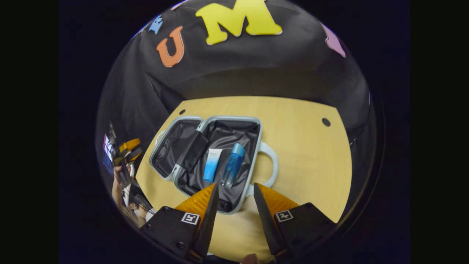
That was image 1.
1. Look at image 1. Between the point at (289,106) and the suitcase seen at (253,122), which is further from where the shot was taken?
point at (289,106)
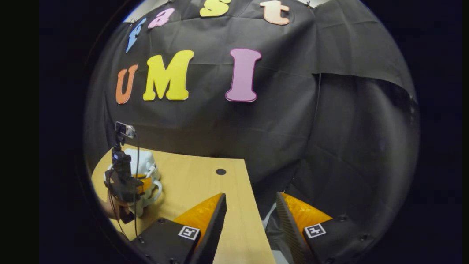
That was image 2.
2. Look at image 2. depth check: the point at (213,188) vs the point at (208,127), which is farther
point at (208,127)
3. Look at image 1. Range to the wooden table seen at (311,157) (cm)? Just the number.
34.3
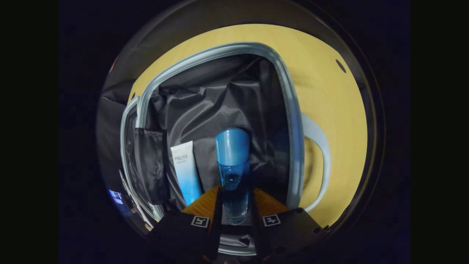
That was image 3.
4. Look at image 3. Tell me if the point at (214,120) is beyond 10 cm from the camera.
yep
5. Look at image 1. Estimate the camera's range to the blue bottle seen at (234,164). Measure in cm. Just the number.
32.4
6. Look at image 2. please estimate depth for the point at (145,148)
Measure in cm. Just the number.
82.7
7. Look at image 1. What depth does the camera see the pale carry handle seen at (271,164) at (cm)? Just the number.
37.4
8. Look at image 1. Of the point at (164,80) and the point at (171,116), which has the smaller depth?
point at (164,80)
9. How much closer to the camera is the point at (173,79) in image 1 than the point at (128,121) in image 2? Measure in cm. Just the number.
18.5
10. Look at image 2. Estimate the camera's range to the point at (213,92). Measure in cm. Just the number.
72.9
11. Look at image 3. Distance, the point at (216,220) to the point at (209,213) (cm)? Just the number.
1.1
